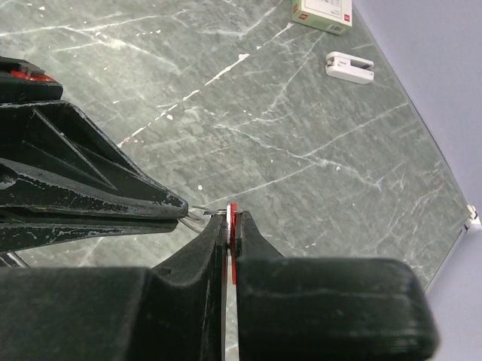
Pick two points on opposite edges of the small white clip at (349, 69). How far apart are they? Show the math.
True size ~ 4.2 cm
Opposite edges: (347, 79), (353, 56)
Size in the image = sqrt((353 - 347)**2 + (79 - 56)**2) = 24 px
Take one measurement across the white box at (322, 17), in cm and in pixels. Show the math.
True size ~ 11.4 cm
Opposite edges: (292, 17), (352, 17)
Size in the image = 352 - 292 = 60 px
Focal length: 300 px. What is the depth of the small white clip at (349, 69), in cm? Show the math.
Depth = focal length * true size / size in the image = 300 * 4.2 / 24 = 52.5 cm
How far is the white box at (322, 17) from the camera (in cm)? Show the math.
Depth = focal length * true size / size in the image = 300 * 11.4 / 60 = 57.0 cm
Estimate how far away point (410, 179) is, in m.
0.632
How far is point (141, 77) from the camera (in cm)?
42.0
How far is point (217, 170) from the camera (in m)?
0.456
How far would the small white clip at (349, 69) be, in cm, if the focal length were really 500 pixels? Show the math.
Depth = focal length * true size / size in the image = 500 * 4.2 / 24 = 87.5 cm
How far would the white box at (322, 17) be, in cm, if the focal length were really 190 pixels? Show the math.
Depth = focal length * true size / size in the image = 190 * 11.4 / 60 = 36.1 cm
